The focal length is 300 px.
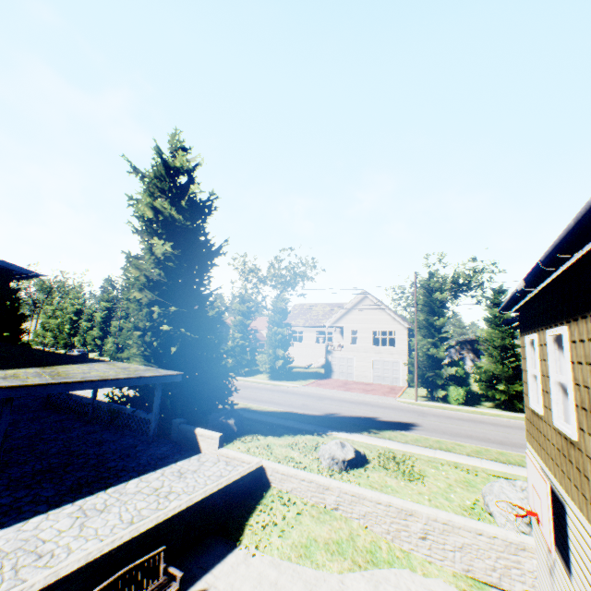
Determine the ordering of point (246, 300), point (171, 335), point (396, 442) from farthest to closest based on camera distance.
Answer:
point (246, 300) → point (171, 335) → point (396, 442)

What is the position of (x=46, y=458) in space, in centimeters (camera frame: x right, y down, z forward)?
(-901, 590, 1070)

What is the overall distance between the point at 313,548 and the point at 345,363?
30099mm

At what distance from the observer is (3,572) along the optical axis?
18.4 feet

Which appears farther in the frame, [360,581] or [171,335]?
[171,335]

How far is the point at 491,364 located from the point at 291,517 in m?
24.9

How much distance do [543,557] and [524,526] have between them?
9.34 feet

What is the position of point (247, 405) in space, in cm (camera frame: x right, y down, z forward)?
(-335, 778, 2083)

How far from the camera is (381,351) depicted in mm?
35500

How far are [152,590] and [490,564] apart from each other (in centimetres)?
799

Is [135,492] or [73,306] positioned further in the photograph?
[73,306]

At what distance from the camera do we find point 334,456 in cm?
1157

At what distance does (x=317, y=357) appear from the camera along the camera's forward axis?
147ft

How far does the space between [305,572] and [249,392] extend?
19866 mm

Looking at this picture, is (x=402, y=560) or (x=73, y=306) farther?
(x=73, y=306)

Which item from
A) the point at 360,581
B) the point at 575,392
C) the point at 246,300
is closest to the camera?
the point at 575,392

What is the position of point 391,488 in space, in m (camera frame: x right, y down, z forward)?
(3.36, 6.74, 10.29)

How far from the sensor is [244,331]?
3959cm

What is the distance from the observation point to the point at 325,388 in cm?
3216

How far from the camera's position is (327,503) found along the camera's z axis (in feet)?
30.7

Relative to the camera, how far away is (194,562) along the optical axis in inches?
294

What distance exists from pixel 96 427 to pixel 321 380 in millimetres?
25491

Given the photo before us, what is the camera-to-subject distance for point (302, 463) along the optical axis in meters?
11.8
